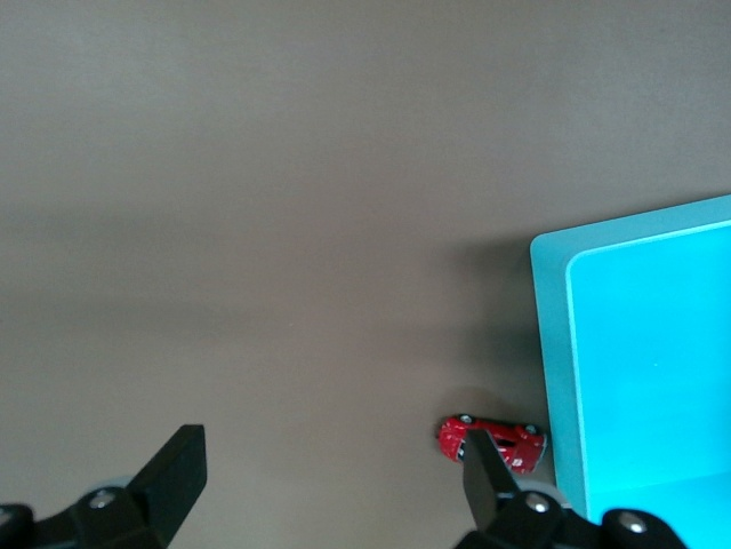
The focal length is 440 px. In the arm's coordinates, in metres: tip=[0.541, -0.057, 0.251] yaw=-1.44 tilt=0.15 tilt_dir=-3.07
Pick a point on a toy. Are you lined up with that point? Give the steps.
Toy: at (521, 443)
Going straight down, the gripper lands at: (355, 269)
Error right in the picture ≈ 0.161 m
Error up in the picture ≈ -0.174 m
Picture right, in the arm's axes = (cos(yaw), sin(yaw)) = (cos(-1.44), sin(-1.44)) = (0.130, -0.991)
Picture up, in the arm's axes = (-sin(yaw), cos(yaw)) = (0.991, 0.130)
Move = error right × picture right + error up × picture up = 0.161 × (0.130, -0.991) + (-0.174) × (0.991, 0.130) = (-0.152, -0.182) m
Target = tip + move = (0.541, -0.057) + (-0.152, -0.182) = (0.389, -0.239) m
Distance to move = √((-0.152)² + (-0.182)²) = 0.237 m
Lined up (within 0.02 m)? 0.237 ≥ 0.02, so no
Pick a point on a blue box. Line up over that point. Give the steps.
Blue box: at (633, 291)
Going straight down, the gripper lands at: (355, 269)
Error right in the picture ≈ 0.263 m
Error up in the picture ≈ -0.025 m
Picture right, in the arm's axes = (cos(yaw), sin(yaw)) = (cos(-1.44), sin(-1.44)) = (0.130, -0.991)
Picture up, in the arm's axes = (-sin(yaw), cos(yaw)) = (0.991, 0.130)
Move = error right × picture right + error up × picture up = 0.263 × (0.130, -0.991) + (-0.025) × (0.991, 0.130) = (0.009, -0.264) m
Target = tip + move = (0.541, -0.057) + (0.009, -0.264) = (0.550, -0.321) m
Distance to move = √(0.009² + (-0.264)²) = 0.264 m
Lined up before the move (within 0.02 m)? 0.264 ≥ 0.02, so no
